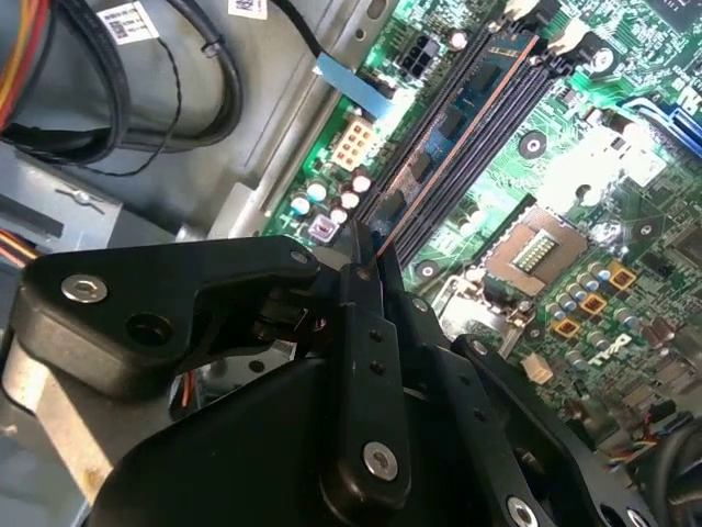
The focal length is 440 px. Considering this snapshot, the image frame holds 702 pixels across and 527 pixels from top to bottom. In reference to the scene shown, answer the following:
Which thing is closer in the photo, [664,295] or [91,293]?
[91,293]

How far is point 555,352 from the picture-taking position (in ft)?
0.809

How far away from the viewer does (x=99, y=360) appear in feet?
0.206

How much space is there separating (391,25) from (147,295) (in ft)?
0.463

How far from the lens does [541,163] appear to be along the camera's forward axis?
0.191 meters

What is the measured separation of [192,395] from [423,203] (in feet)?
0.454

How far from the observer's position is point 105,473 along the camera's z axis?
57 mm

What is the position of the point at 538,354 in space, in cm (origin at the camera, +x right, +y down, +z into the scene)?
(10.7, 5.2, 24.7)

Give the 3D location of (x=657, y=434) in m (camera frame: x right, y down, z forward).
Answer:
(0.169, 0.094, 0.236)

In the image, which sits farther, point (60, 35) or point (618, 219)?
point (618, 219)

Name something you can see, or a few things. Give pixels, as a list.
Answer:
- ram [474,101]

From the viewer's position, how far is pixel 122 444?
0.060 meters

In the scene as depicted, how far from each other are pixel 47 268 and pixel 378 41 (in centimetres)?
14.4

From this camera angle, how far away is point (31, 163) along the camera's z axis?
0.146m

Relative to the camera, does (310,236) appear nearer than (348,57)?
No

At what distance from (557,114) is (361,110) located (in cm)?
8.3

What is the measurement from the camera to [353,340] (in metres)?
0.087

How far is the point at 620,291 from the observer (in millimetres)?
225
